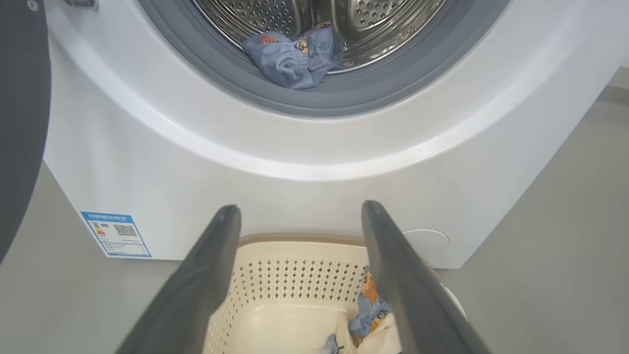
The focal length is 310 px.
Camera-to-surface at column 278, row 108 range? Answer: 0.335 m
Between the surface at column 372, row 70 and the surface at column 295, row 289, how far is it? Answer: 0.336 m
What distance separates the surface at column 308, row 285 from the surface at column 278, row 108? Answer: 0.281 m
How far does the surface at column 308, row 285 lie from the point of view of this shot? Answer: 0.478 m
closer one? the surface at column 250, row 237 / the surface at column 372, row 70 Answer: the surface at column 372, row 70
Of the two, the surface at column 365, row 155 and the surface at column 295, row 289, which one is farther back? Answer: the surface at column 295, row 289
